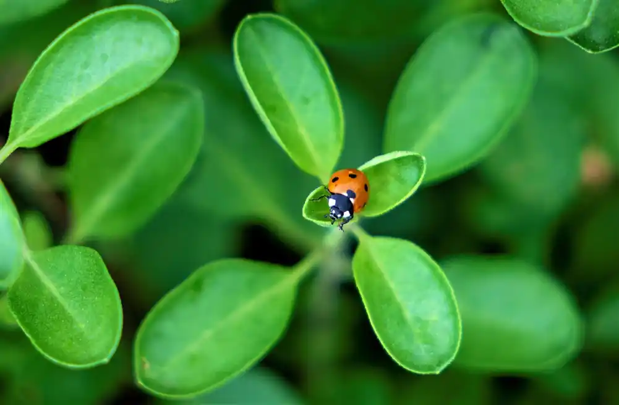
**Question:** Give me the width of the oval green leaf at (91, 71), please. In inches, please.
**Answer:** 0.4

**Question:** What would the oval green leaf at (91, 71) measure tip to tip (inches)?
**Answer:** 0.9

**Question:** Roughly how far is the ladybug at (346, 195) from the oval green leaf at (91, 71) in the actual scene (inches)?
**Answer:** 1.3

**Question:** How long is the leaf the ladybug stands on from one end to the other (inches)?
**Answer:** 0.6

